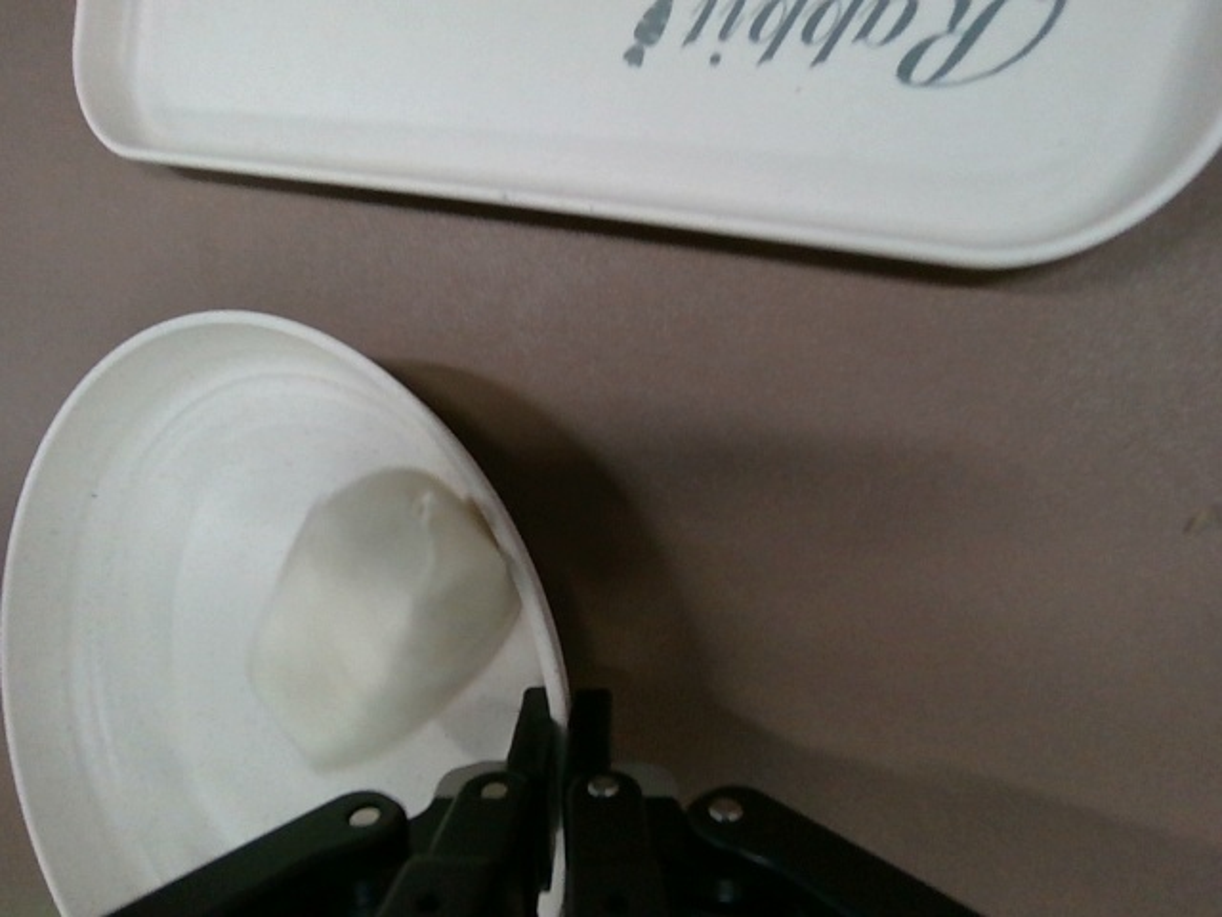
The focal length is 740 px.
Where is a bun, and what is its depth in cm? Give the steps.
Location: (382, 612)
Edges: (302, 528), (449, 702)
Span in the image = √((449 − 302)² + (702 − 528)²) = 228 px
Actual span ≈ 5.6 cm
Depth = focal length × actual span ÷ span in the image = 740 × 5.6 ÷ 228 = 18.2 cm
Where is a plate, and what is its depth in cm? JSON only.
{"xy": [134, 574], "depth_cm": 21.3}
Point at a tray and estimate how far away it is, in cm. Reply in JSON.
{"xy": [631, 94], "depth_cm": 16.2}
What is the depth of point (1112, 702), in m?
0.133
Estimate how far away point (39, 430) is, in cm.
25.7
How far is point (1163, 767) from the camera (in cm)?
13.0
